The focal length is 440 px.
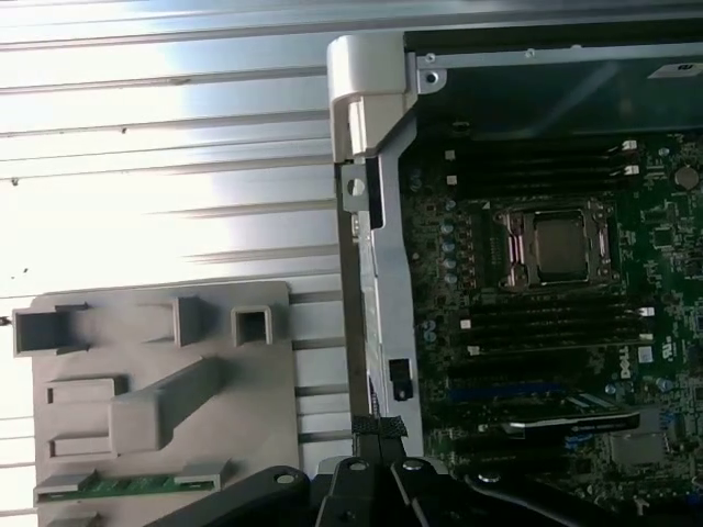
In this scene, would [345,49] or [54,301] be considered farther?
[54,301]

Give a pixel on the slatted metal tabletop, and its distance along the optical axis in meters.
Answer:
(166, 144), 0.376 meters

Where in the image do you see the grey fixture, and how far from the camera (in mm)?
[265,384], 365 mm

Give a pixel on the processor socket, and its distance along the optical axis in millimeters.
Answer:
(560, 245), 355 millimeters

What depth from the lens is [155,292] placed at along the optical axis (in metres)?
0.365

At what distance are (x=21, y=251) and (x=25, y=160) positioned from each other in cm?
8.0

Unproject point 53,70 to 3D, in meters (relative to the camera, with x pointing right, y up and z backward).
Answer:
(-0.259, 0.174, -0.376)

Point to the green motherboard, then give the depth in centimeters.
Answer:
[483,363], 35.4 centimeters

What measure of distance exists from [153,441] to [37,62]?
354 mm

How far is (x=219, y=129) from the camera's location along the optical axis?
377mm

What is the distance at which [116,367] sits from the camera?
36.1 cm

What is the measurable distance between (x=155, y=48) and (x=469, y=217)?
309mm

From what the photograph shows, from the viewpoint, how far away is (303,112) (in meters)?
0.379

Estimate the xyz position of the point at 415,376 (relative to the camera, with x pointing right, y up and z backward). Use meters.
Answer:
(0.031, -0.050, -0.205)

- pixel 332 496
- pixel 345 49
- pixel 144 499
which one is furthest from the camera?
pixel 144 499

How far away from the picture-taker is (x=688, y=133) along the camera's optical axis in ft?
1.207

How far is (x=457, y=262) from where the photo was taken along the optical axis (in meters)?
0.358

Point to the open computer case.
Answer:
(374, 77)

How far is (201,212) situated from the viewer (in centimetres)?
37.4

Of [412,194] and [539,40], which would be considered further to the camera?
[412,194]

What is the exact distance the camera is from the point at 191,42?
14.91 inches

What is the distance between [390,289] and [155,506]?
301mm
